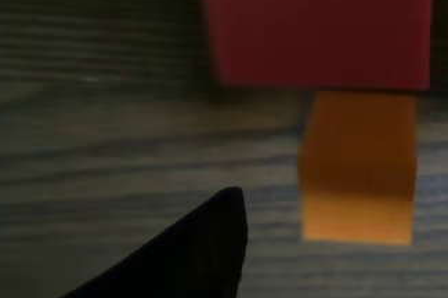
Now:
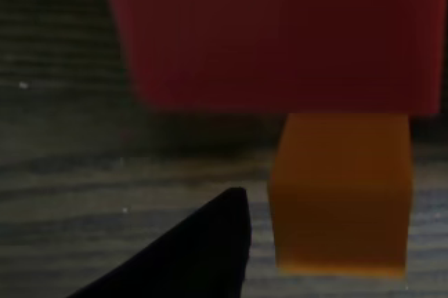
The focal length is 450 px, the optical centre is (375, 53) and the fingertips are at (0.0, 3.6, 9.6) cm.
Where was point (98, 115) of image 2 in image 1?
[150, 104]
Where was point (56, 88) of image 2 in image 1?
[115, 82]
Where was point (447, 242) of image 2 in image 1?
out of view
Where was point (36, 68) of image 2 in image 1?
[100, 64]
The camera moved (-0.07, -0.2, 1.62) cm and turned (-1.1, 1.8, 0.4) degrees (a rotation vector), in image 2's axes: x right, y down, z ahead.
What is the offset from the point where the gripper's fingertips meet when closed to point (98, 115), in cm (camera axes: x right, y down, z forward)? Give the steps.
Same point in image 1: (150, 104)
Lens distortion: small
With the camera's turn undone = (150, 104) rotated by (1.1, -1.8, -0.4) degrees = (133, 98)
Disparity in x = 133 - 98 = 35 px
Pixels from centre = 133 - 375 = -242 px
Depth = (focal length · move right - pixels from centre · move ahead) / disparity = (450 · (-0.07) - (-242) · 1.62) / 35 = (-31.5 - (-392.04)) / 35 = 360.54 / 35 = 10.3 cm
Right of the camera = (x - centre x) · depth / focal length = (98 - 375) · 10.3 / 450 = -6.3 cm
Down from the camera = (y - centre y) · depth / focal length = (115 - 53) · 10.3 / 450 = 1.4 cm
Offset = (right, down, depth) - fingertips = (-6.3, 1.4, 10.3) - (0.0, 3.6, 9.6) = (-6.3, -2.2, 0.7) cm
Between the fingers? no
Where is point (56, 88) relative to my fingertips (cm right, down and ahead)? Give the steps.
Same point in image 1: (115, 82)
Lens distortion: small
With the camera's turn undone = (115, 82) rotated by (1.1, -1.8, -0.4) degrees = (96, 76)
Disparity in x = 96 - 56 = 40 px
Pixels from centre = 96 - 375 = -279 px
Depth = (focal length · move right - pixels from centre · move ahead) / disparity = (450 · (-0.07) - (-279) · 1.62) / 40 = (-31.5 - (-451.98)) / 40 = 420.48 / 40 = 10.5 cm
Right of the camera ≈ -7.6 cm
Down from the camera ≈ 0.8 cm
Offset = (right, down, depth) - fingertips = (-7.6, 0.8, 10.5) - (0.0, 3.6, 9.6) = (-7.6, -2.8, 0.9) cm
Between the fingers? no
